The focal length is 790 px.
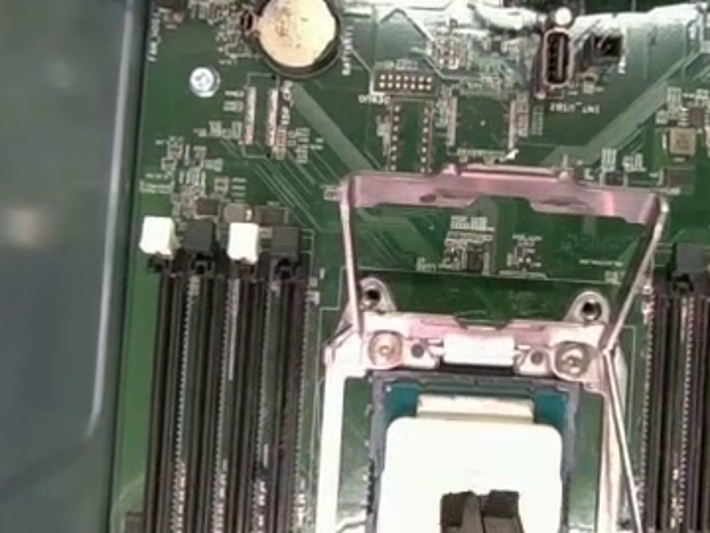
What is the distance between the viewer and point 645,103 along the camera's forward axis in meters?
0.193

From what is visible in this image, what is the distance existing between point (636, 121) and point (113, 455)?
15.9cm

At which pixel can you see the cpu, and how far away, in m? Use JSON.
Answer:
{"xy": [466, 458], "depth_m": 0.192}

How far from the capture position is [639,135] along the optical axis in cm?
19.4

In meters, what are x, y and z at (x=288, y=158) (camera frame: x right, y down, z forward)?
(-0.017, -0.028, 0.203)

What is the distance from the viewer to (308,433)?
0.669 feet

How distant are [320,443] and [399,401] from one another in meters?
0.024

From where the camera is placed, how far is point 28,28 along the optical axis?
0.514ft

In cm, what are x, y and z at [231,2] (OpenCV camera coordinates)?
(-3.2, -6.9, 20.3)

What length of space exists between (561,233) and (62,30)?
0.412 ft

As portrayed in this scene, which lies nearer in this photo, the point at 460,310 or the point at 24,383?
the point at 24,383

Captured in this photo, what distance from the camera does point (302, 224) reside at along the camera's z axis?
204 mm

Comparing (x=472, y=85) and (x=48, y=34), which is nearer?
(x=48, y=34)

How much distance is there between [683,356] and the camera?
192mm

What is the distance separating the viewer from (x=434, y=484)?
193mm

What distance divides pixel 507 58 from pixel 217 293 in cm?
9.5

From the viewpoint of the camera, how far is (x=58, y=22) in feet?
0.550
